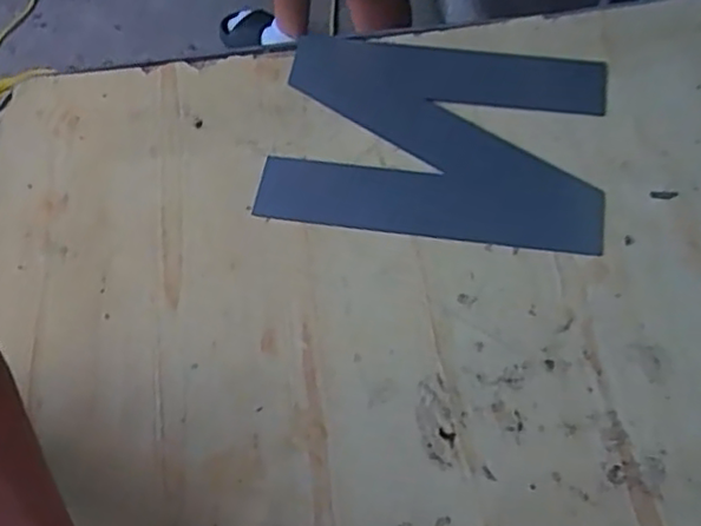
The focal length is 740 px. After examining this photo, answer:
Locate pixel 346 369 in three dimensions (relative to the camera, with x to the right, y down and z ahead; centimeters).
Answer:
(-0.3, 7.0, 48.6)

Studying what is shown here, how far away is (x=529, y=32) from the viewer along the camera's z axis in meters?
0.612

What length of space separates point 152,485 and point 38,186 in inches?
9.94

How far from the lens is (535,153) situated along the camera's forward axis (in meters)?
0.563

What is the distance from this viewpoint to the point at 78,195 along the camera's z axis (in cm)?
56.0

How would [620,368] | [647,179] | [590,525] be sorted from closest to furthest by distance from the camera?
1. [590,525]
2. [620,368]
3. [647,179]

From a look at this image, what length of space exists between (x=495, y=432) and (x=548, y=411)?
0.118 feet

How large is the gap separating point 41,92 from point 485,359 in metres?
0.414

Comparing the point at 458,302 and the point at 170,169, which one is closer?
the point at 458,302

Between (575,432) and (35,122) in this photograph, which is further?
(35,122)

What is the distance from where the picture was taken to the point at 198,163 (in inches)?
22.37

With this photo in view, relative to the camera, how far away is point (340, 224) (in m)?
0.542

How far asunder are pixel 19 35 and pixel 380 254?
156.5cm

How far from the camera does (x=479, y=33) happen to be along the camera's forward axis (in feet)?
2.031

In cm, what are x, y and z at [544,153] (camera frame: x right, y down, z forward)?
(14.7, -8.3, 56.1)

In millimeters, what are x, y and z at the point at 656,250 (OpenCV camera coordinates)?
(211, -9, 510)

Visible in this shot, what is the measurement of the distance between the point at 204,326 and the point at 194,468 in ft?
0.324

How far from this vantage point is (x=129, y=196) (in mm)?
559

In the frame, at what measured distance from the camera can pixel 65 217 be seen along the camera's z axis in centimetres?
55.1

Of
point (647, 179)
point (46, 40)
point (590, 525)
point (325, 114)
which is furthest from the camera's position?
point (46, 40)

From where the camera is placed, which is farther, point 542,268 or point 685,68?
point 685,68

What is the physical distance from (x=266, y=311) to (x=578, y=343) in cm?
20.9

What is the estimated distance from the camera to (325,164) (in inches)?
22.42
